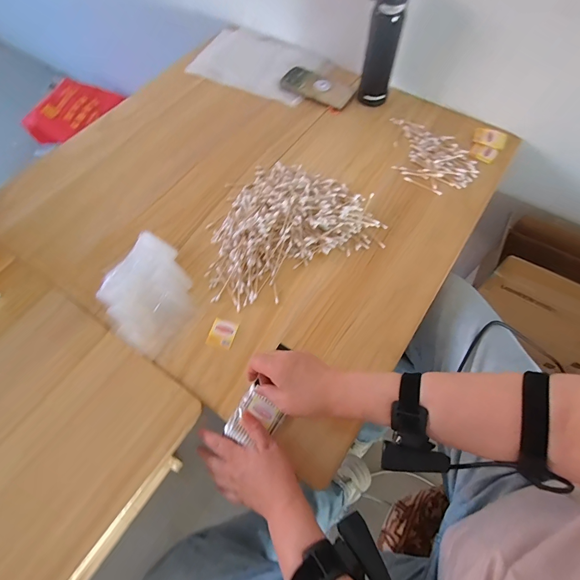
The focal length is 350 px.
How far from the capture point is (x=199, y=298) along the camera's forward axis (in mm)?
558

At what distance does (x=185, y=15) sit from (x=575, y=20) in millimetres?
979

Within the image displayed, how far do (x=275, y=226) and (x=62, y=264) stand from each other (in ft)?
1.17

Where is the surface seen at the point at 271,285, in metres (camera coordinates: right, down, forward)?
(-0.031, -0.008, 0.570)

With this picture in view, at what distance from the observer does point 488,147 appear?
682 millimetres

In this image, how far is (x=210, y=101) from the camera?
2.537 ft

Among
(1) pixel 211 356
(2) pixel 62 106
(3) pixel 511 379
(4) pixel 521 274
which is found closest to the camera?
(3) pixel 511 379

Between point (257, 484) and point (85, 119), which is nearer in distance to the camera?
point (257, 484)

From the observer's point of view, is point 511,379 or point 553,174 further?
point 553,174

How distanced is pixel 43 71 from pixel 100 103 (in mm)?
524

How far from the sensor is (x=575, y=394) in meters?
0.30

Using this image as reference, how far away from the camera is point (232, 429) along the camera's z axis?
470 millimetres

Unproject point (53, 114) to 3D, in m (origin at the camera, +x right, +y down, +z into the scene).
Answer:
(-0.842, -0.624, 1.256)

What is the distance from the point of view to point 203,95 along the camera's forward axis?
77.1 cm

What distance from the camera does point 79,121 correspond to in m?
1.30

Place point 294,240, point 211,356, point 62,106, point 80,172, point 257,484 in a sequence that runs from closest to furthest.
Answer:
point 257,484
point 211,356
point 294,240
point 80,172
point 62,106

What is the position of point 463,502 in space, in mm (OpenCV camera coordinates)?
(206, 253, 420)

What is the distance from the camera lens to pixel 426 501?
19.47 inches

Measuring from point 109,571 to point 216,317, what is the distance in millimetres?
653

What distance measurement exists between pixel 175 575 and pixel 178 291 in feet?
1.25

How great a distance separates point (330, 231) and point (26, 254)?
1.669ft

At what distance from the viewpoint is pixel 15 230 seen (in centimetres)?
61.0

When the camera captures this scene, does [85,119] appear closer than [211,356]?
No
